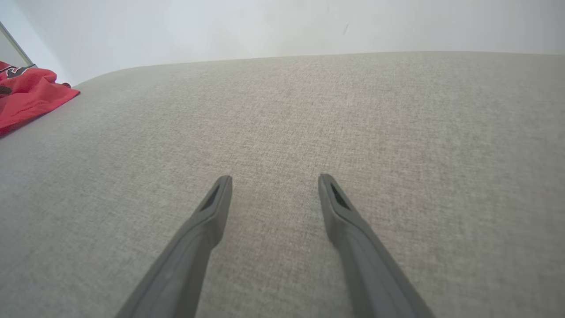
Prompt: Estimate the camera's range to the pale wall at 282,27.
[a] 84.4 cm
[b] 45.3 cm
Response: [b] 45.3 cm

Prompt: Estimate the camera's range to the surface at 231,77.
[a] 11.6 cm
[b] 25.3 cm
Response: [b] 25.3 cm

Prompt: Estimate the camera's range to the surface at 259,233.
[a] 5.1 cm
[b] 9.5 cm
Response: [b] 9.5 cm

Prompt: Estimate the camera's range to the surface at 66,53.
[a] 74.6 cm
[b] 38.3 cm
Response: [a] 74.6 cm

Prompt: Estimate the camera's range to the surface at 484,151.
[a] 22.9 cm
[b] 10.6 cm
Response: [b] 10.6 cm

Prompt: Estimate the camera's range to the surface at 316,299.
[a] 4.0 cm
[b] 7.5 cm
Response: [b] 7.5 cm

